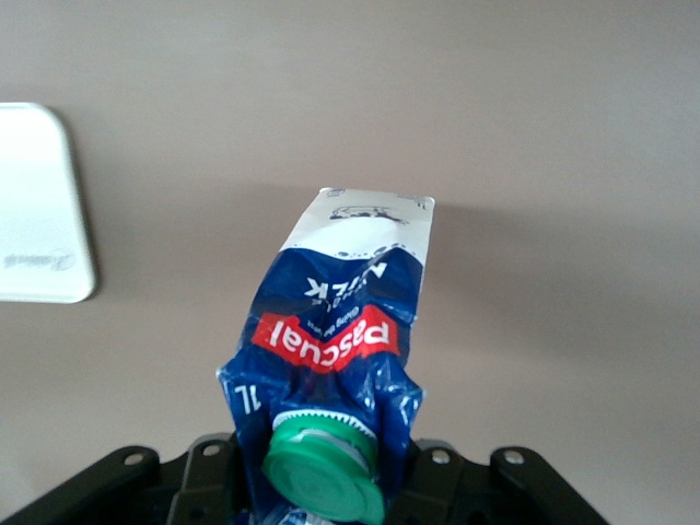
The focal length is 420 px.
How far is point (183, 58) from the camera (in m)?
0.399
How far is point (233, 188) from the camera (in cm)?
43.3
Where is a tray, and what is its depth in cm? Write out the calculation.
Location: (33, 208)
Edge pixels: (49, 109), (49, 302)
Apparent size = 302 - 109 = 193 px
Real size ~ 22.3 cm
Depth = focal length * real size / apparent size = 420 * 22.3 / 193 = 48.5 cm
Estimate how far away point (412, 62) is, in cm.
37.4
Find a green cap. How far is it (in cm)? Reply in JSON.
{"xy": [323, 475], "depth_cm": 10.7}
